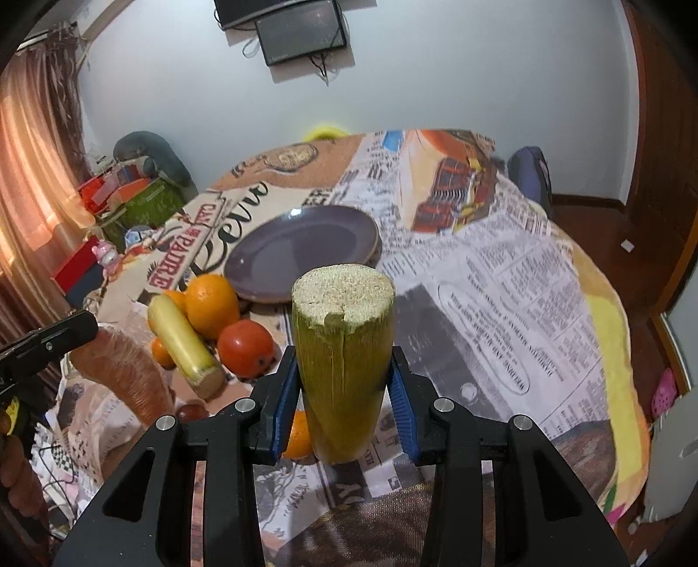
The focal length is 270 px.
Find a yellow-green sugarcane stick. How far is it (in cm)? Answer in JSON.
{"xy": [343, 305], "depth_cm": 8.4}
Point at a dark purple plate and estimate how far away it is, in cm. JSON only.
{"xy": [301, 240], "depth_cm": 35.5}
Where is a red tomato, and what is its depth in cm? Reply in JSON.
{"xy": [245, 345], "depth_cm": 20.1}
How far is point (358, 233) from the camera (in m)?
0.32
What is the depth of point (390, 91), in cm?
103.6
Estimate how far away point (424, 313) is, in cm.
23.3
